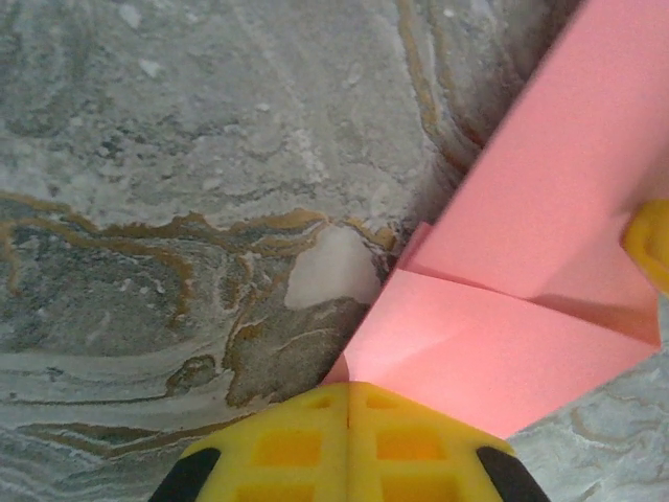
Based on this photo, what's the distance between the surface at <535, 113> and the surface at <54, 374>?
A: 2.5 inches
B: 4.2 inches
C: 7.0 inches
B
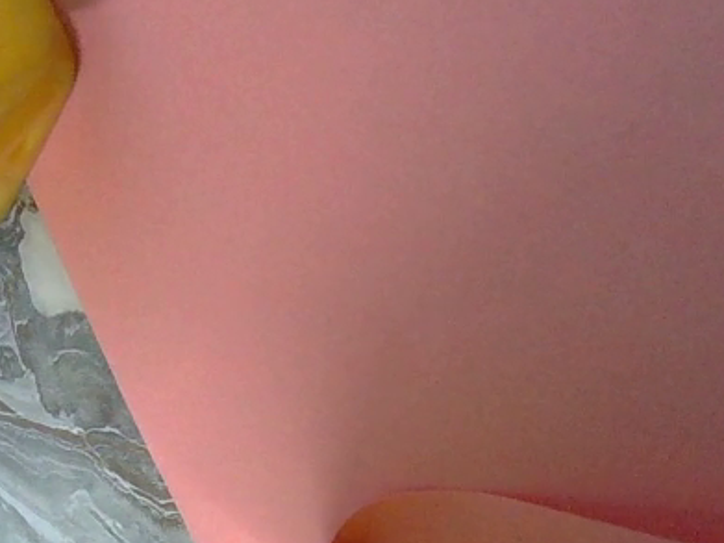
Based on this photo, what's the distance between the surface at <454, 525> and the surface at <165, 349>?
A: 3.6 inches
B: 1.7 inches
B
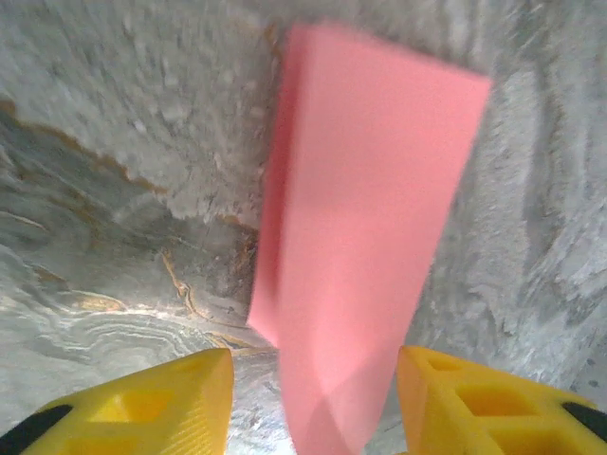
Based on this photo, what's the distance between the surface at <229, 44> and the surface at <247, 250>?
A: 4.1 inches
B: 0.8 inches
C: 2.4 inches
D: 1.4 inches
C
